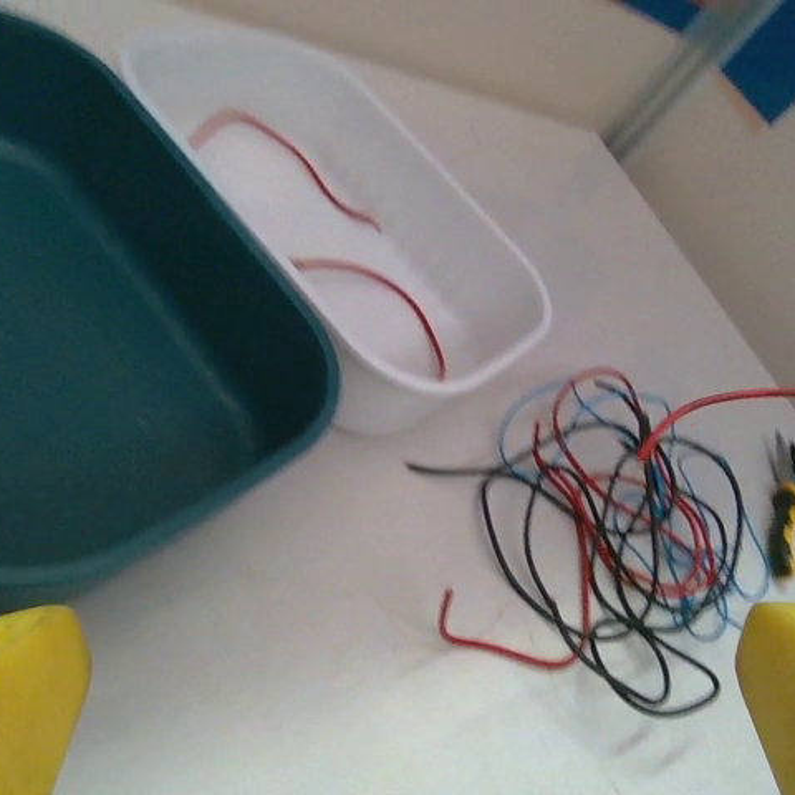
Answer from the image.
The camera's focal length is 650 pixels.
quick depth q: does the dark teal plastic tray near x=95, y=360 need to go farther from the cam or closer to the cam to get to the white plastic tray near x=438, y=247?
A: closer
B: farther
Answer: B
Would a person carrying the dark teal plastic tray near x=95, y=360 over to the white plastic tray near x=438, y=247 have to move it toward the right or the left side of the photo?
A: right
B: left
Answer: A
